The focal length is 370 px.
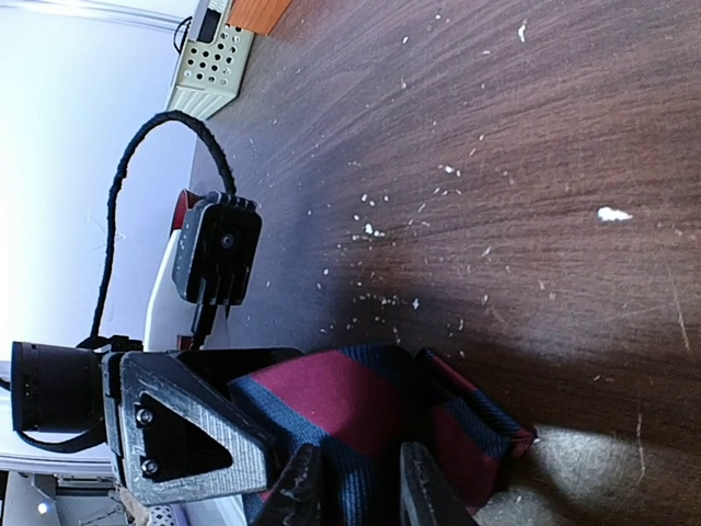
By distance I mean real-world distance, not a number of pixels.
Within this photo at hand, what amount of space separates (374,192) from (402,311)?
5.5 centimetres

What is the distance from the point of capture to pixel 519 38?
10.0 cm

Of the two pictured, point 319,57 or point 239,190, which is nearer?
point 319,57

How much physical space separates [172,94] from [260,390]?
16.89 inches

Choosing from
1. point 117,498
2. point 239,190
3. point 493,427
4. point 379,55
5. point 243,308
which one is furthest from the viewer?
point 117,498

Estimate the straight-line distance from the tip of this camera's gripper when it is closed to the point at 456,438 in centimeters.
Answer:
2.9

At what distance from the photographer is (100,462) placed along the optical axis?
583mm

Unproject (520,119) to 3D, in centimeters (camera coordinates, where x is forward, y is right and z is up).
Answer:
(10.1, 5.1, 4.3)

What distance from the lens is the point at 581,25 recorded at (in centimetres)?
8.1

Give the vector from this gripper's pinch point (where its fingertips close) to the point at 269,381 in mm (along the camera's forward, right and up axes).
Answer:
(12, -27, 19)

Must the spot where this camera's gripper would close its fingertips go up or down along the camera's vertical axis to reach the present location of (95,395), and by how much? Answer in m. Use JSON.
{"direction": "down", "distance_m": 0.022}

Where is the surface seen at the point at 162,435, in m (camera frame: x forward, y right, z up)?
(0.124, -0.077, -0.070)

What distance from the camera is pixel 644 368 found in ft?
0.22

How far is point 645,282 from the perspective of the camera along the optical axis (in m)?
0.07

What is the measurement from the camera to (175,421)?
0.13m

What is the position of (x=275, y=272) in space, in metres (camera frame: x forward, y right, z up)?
(0.251, -0.055, -0.008)

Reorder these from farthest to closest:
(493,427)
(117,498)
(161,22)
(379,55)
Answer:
(117,498), (161,22), (379,55), (493,427)

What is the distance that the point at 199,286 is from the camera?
166 mm

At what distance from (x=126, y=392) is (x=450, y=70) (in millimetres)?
180

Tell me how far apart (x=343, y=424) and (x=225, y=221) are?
11.6 centimetres

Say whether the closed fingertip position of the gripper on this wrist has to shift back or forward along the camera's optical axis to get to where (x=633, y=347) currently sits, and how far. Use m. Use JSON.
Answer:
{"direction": "back", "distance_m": 0.023}

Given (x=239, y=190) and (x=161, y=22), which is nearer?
(x=239, y=190)

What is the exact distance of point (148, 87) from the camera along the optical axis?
0.69 m

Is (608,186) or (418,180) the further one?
(418,180)

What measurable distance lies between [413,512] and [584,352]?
0.06 meters

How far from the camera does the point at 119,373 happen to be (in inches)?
5.16

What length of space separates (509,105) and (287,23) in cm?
28.7
